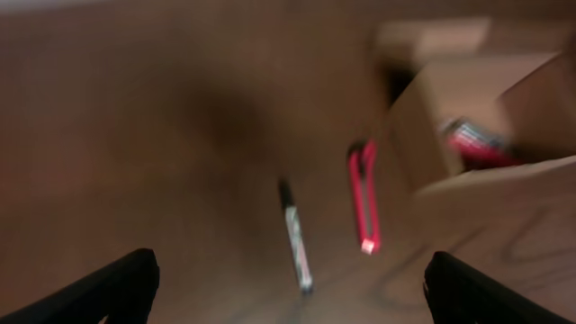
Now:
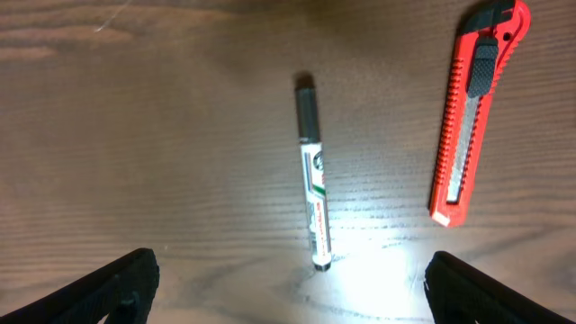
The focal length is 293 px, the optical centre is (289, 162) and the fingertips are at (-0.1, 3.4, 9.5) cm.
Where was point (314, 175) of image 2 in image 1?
[295, 227]
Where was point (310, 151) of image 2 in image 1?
[291, 212]
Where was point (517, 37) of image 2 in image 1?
[371, 156]
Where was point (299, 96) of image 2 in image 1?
[281, 185]
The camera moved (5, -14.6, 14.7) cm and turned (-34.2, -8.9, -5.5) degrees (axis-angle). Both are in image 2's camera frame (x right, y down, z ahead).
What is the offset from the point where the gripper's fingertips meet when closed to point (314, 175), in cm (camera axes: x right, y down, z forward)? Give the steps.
Match in image 1: (295, 227)
Lens distortion: small
With the camera's turn undone = (295, 227) rotated by (34.2, 8.9, 5.5) degrees = (346, 48)
Parallax in y = 48 - 175 = -127 px
Pixels from centre = 48 - 162 = -114 px
Depth = (focal length · move down - pixels from centre · move ahead) / parallax = (293 · (-14.6) - (-114) · 14.7) / (-127) = (-4277.8 - (-1675.8)) / (-127) = -2602 / (-127) = 20.5 cm
Right of the camera = (x - centre x) · depth / focal length = (314 - 289) · 20.5 / 293 = 1.7 cm
Down from the camera = (y - centre y) · depth / focal length = (175 - 162) · 20.5 / 293 = 0.9 cm
Offset = (right, down, depth) - fingertips = (1.7, 0.9, 20.5) - (-0.1, 3.4, 9.5) = (1.8, -2.5, 11.0) cm
Would closing now pinch that exact spot? no
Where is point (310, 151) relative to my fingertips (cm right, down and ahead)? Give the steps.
Match in image 1: (291, 212)
Lens distortion: small
With the camera's turn undone = (291, 212) rotated by (34.2, 8.9, 5.5) degrees = (344, 30)
Parallax in y = 30 - 151 = -121 px
Pixels from centre = 30 - 162 = -132 px
Depth = (focal length · move down - pixels from centre · move ahead) / parallax = (293 · (-14.6) - (-132) · 14.7) / (-121) = (-4277.8 - (-1940.4)) / (-121) = -2337.4 / (-121) = 19.3 cm
Right of the camera = (x - centre x) · depth / focal length = (310 - 289) · 19.3 / 293 = 1.4 cm
Down from the camera = (y - centre y) · depth / focal length = (151 - 162) · 19.3 / 293 = -0.7 cm
Offset = (right, down, depth) - fingertips = (1.4, -0.7, 19.3) - (-0.1, 3.4, 9.5) = (1.5, -4.1, 9.8) cm
Would closing now pinch that exact spot? no
